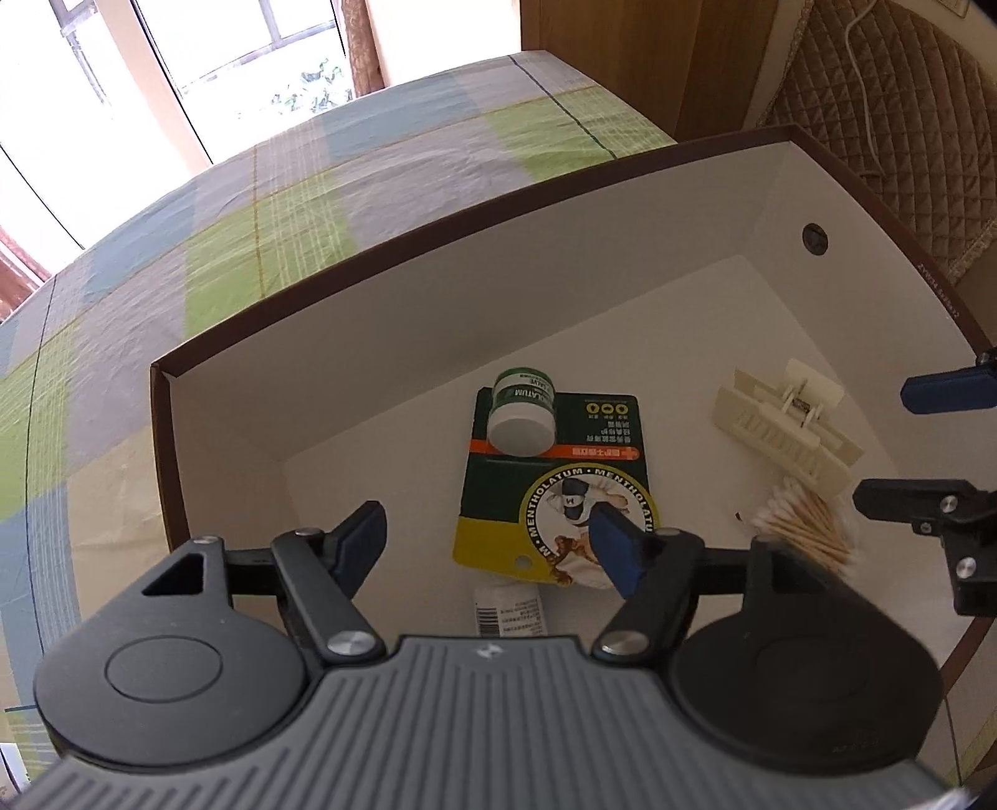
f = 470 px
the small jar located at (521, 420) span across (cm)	2.9
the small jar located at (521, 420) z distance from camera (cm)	21.1
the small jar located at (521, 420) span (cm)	4.3
